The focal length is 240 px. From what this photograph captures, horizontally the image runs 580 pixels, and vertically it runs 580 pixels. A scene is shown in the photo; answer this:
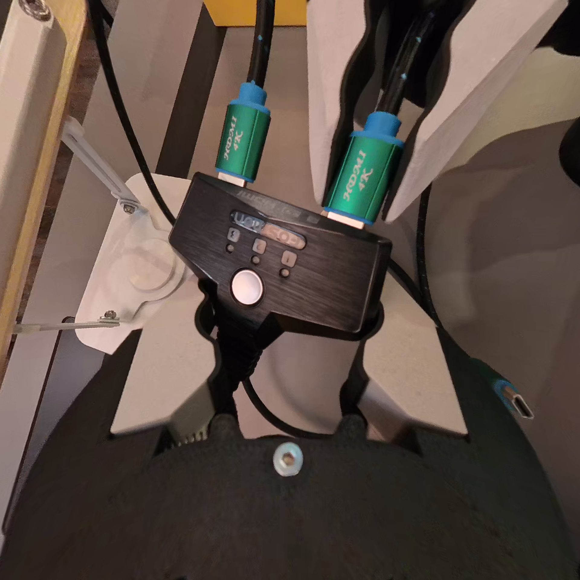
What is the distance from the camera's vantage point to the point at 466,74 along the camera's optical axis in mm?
67

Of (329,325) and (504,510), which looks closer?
(504,510)

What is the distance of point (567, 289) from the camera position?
0.724 feet

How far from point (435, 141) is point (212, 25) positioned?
43.7 centimetres

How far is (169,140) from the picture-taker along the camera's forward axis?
31.9cm

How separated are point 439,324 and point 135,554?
0.255m

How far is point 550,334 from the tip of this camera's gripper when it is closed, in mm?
249

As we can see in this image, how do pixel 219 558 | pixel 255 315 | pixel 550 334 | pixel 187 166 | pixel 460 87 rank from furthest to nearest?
pixel 187 166 → pixel 550 334 → pixel 255 315 → pixel 460 87 → pixel 219 558

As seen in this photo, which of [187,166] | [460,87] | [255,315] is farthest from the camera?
[187,166]

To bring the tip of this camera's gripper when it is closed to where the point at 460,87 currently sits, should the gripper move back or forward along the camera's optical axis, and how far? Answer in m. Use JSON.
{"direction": "back", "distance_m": 0.084}

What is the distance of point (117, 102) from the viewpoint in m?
0.260

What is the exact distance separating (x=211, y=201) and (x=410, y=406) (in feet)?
0.333

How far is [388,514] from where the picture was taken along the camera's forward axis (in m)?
0.042

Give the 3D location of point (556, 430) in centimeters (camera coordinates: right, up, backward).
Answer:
(22.7, -12.0, -20.8)

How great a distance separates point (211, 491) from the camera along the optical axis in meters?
0.045

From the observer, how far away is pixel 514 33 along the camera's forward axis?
0.207ft

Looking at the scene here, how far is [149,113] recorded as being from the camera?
0.331 meters

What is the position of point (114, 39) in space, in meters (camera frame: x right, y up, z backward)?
(-0.260, 0.371, -0.361)

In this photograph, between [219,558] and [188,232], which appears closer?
[219,558]

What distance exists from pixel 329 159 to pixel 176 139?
320 mm

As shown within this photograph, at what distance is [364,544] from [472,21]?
122 mm

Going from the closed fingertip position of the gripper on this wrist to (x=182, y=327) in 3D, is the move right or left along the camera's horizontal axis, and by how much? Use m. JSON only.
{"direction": "left", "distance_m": 0.038}

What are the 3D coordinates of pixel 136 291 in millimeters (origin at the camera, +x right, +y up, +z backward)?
(-182, -2, -288)

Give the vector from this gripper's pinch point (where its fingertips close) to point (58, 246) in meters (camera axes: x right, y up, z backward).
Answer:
(-0.310, 0.043, -0.174)

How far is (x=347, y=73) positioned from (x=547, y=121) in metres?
0.308

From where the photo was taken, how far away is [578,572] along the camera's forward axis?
0.189 metres

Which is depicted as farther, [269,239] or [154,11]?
[154,11]
